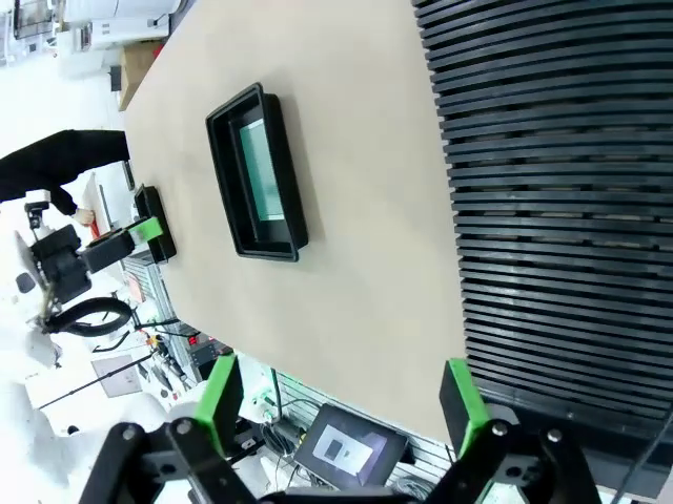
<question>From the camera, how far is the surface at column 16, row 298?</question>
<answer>12.8 inches.</answer>
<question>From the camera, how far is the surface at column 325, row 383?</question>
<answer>19.5 inches.</answer>
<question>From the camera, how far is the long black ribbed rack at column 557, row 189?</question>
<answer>7.4 inches.</answer>
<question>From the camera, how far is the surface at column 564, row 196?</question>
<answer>7.2 inches.</answer>
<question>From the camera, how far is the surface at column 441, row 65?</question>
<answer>8.3 inches.</answer>
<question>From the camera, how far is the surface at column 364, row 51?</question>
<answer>10.8 inches.</answer>
